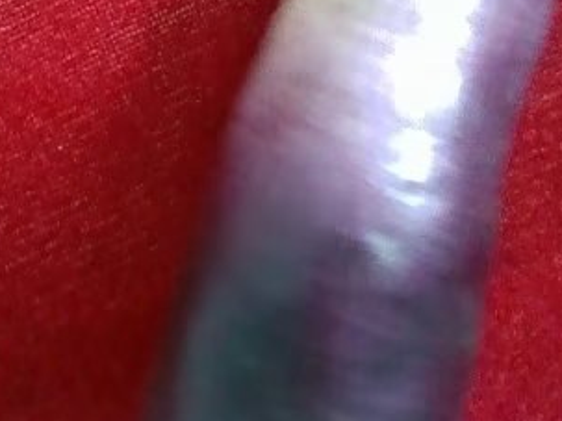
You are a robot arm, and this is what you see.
Prompt: what's the real distance pixel (245, 364) to the eggplant near (410, 143)
Use m. Return JSON.
Response: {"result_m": 0.039}

Prompt: What's the 3D distance pixel (399, 169) to pixel (544, 134) (m)? Return JSON.
Response: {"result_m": 0.030}

Prompt: Checking: how far is the eggplant near (410, 143) from my camera right now (m)? Return JSON.
Response: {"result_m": 0.157}

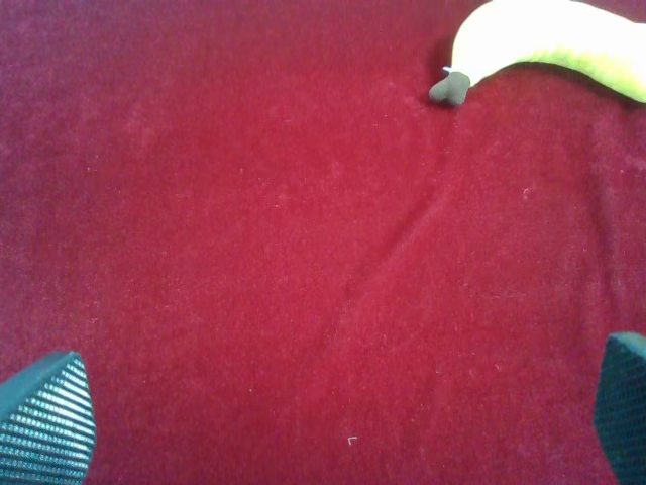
Prompt: what's the real distance pixel (489, 382) to the banana near (554, 36)
Use m. Return JSON.
Response: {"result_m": 0.285}

Prompt: What's the 3D distance pixel (430, 133) to pixel (306, 384) (m)? Return JSON.
Response: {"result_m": 0.222}

Prompt: Checking: how far is the banana near (554, 36) from my camera right now (m)? Return JSON.
Response: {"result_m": 0.490}

